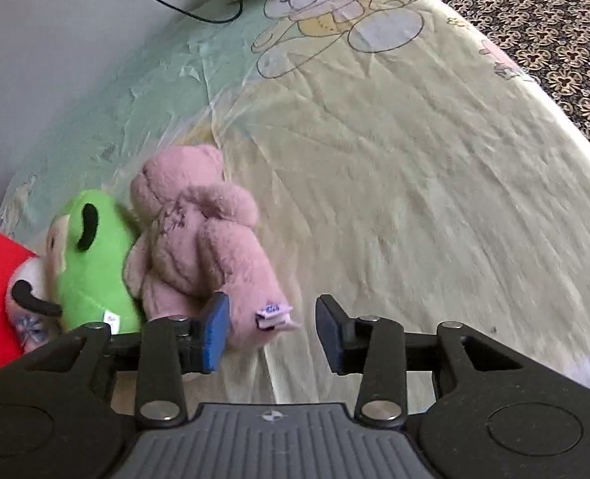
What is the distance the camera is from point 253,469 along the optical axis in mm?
46

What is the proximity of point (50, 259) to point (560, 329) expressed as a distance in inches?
11.67

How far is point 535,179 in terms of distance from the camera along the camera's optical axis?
0.167 metres

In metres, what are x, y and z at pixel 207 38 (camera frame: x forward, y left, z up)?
(0.431, 0.111, 0.256)

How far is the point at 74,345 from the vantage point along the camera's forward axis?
77 mm

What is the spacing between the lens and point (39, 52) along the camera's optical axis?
479mm

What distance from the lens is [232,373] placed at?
20.6 centimetres

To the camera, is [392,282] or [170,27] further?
[170,27]

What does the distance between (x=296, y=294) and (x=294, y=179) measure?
79 millimetres

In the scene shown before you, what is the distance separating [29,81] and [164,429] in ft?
2.344

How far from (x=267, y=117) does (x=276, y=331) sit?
177 mm

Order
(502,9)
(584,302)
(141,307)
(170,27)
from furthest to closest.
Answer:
(170,27) → (502,9) → (141,307) → (584,302)

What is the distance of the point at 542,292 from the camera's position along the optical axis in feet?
0.473

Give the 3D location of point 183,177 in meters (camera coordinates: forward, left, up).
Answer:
(0.229, 0.069, 0.038)

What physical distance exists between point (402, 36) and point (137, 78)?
15.78 inches

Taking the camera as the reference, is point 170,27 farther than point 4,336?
Yes

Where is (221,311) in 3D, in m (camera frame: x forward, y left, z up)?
(0.118, 0.023, -0.023)

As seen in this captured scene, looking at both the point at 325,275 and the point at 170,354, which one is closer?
the point at 170,354

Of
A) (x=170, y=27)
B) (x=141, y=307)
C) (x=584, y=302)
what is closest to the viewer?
(x=584, y=302)

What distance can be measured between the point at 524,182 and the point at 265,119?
0.653ft

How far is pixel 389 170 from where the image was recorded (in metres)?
0.214

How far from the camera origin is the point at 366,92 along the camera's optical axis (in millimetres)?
251

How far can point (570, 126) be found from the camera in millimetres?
167
